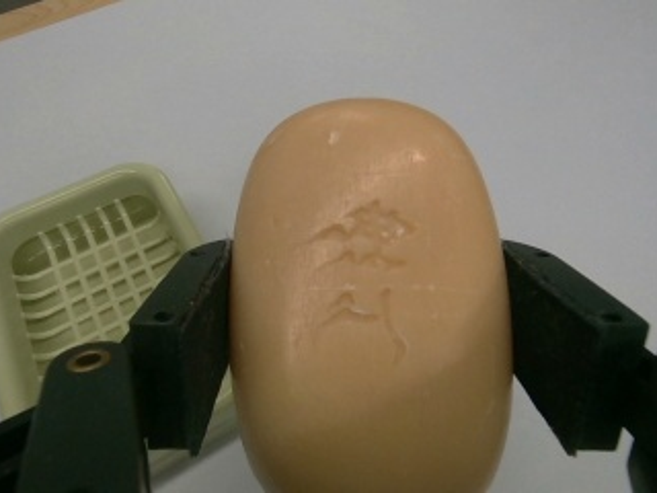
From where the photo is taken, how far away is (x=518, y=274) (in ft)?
0.284

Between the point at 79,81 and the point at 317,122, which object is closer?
the point at 317,122

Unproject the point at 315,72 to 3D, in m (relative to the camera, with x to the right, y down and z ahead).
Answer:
(-0.009, -0.111, 0.283)

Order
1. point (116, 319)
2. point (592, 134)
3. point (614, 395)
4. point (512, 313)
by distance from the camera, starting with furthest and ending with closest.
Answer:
1. point (592, 134)
2. point (116, 319)
3. point (512, 313)
4. point (614, 395)

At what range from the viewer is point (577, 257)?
8.53 inches

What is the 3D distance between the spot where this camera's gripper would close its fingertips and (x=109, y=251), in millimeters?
134

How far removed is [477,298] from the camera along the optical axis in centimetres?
8.0

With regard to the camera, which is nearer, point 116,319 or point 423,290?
point 423,290

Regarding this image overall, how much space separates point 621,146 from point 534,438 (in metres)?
0.175

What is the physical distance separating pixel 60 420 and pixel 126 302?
0.142m

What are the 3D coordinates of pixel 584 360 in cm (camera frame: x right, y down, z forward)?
(3.9, 1.8, 6.9)

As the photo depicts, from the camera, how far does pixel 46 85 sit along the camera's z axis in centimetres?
27.6

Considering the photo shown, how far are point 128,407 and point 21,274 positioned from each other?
172 mm

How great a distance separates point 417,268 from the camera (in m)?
0.079

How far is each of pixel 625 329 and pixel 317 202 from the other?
0.171 ft

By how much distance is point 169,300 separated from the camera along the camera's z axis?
0.073 m

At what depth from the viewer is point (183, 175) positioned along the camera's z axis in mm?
240

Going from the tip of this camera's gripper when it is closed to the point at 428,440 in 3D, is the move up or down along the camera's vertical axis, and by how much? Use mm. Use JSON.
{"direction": "down", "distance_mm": 24}

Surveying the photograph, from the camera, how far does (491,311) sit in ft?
0.267

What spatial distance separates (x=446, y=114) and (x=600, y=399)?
0.734 feet

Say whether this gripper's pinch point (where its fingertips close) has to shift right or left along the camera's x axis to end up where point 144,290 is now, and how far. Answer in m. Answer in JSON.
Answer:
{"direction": "left", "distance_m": 0.085}

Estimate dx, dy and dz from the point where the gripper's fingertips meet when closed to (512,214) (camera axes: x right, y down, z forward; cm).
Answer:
(8.7, -2.4, 11.6)

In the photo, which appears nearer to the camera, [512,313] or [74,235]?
[512,313]

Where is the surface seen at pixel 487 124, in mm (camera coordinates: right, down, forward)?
(93, -71, 262)

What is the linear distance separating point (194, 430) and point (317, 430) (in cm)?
2.0

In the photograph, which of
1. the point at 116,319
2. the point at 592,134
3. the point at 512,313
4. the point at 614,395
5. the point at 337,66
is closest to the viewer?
the point at 614,395

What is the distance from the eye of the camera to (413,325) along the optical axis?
0.076 metres
